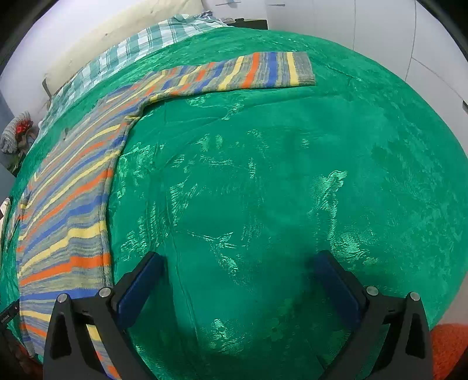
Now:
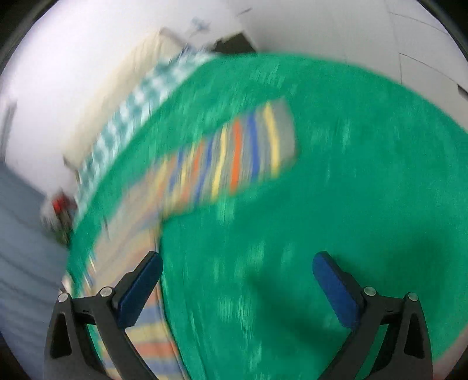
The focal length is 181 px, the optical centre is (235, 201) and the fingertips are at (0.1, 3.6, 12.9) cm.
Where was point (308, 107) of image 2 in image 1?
[325, 63]
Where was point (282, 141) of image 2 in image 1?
[302, 73]
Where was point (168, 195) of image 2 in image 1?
[160, 91]
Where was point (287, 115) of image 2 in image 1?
[308, 61]
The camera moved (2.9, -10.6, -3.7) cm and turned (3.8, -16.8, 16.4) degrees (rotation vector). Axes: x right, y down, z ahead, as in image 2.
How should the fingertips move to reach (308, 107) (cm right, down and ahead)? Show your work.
Match in image 1: (325, 63)
Lens distortion: too large to triangulate
Estimated depth ~ 20.0 cm
Right of the camera ~ 9.6 cm
Down from the camera ~ -12.4 cm
From the fingertips = (right, down, depth) - fingertips = (9.6, -12.4, 20.0) - (0.1, 3.6, 12.9) = (9.5, -16.0, 7.1) cm
Between the fingers? no
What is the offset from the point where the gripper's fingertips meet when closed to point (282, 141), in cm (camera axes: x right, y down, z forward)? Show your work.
Match in image 1: (302, 73)
Lens distortion: too large to triangulate
Estimated depth ~ 20.2 cm
Right of the camera ~ 5.7 cm
Down from the camera ~ -7.2 cm
From the fingertips = (right, down, depth) - fingertips = (5.7, -7.2, 20.2) - (0.1, 3.6, 12.9) = (5.6, -10.8, 7.3) cm
Between the fingers? no
